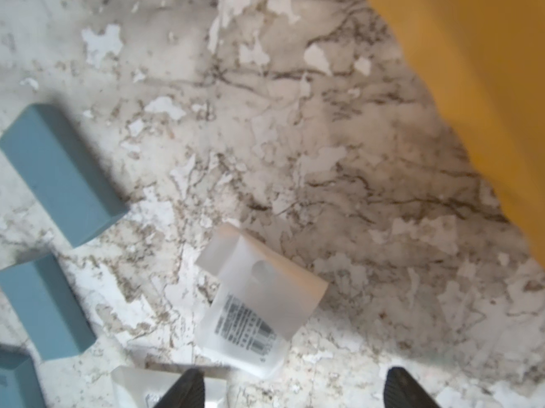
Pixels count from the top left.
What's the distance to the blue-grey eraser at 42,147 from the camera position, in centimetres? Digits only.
9.8
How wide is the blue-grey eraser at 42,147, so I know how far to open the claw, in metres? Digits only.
0.025
